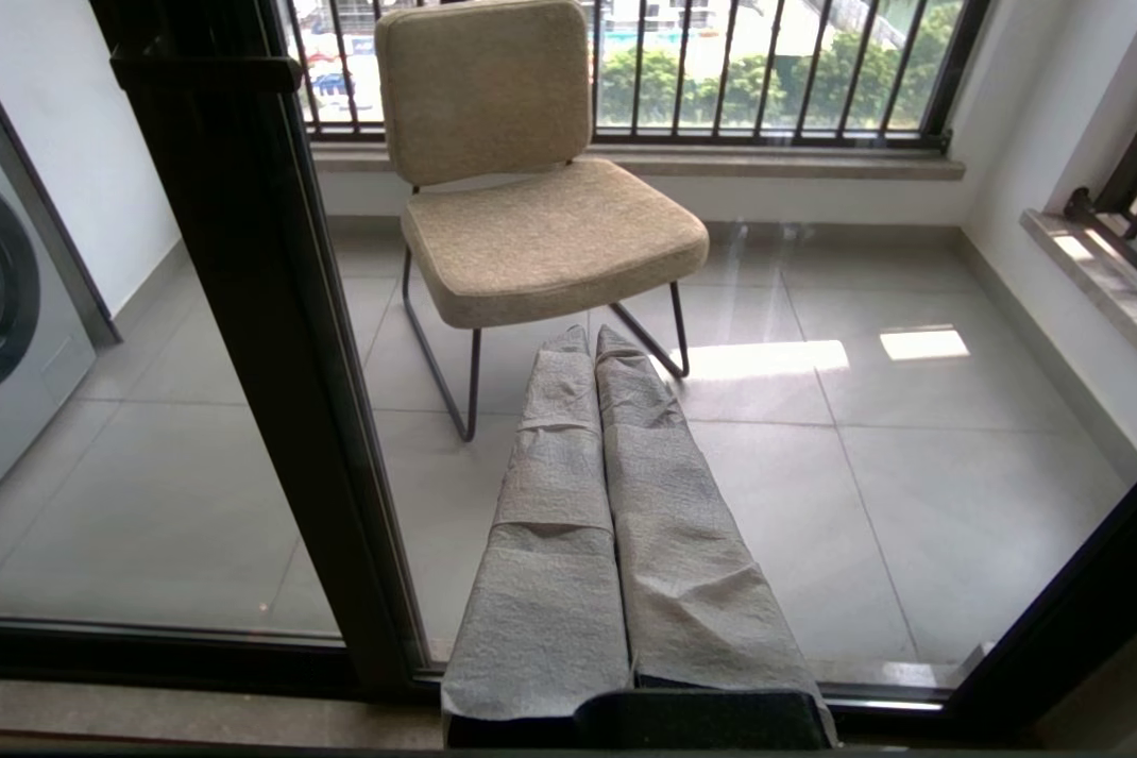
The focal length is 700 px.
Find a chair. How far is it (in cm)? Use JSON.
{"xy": [541, 224], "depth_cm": 153.5}
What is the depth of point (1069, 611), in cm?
78.5
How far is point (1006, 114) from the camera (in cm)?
185.1
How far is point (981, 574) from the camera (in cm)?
130.2
